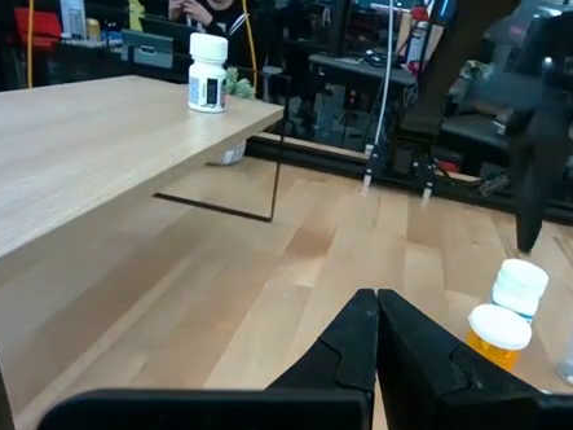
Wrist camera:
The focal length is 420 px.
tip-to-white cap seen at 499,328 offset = 11.2 cm to the right; 11.8 cm down; 18.0 cm forward
